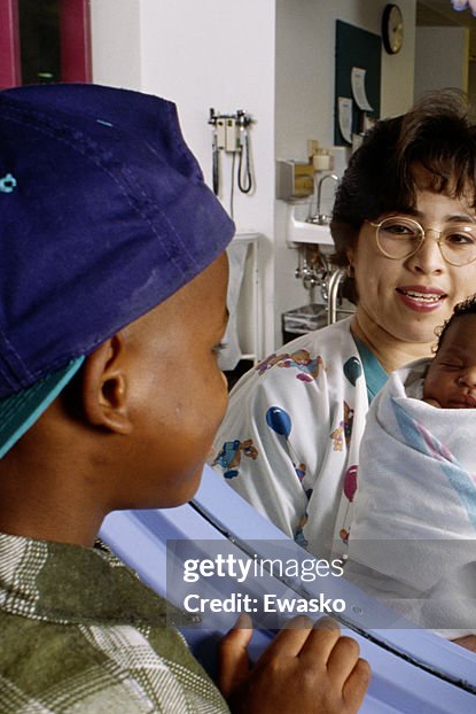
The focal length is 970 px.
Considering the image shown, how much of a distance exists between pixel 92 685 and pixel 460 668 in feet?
0.78

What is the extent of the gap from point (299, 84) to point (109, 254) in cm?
444

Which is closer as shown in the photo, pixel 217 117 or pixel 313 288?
pixel 313 288

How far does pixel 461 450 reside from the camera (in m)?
0.75

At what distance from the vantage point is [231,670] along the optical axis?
48 cm

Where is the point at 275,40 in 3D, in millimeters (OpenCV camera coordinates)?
(168, -1398, 4354)

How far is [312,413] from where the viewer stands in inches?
34.2

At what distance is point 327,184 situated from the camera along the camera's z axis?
4.66 m

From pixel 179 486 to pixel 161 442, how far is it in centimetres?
3

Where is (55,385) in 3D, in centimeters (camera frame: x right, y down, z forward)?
(-7, 1, 37)

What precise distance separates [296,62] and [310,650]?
4369mm

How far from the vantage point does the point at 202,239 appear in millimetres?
387

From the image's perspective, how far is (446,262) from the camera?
0.90m

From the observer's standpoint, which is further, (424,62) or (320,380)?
(424,62)

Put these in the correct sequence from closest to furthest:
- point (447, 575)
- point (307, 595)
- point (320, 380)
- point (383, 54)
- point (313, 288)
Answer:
point (307, 595) < point (447, 575) < point (320, 380) < point (313, 288) < point (383, 54)

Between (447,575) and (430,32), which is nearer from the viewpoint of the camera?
(447,575)

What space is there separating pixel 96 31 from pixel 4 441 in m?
4.14

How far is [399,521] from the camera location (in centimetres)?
72

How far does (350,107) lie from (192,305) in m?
4.90

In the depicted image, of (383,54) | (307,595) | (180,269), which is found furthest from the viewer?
(383,54)

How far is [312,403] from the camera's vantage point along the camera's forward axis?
87 centimetres

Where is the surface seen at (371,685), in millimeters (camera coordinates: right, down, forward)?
(68, 168, 493)

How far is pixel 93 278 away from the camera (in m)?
0.36
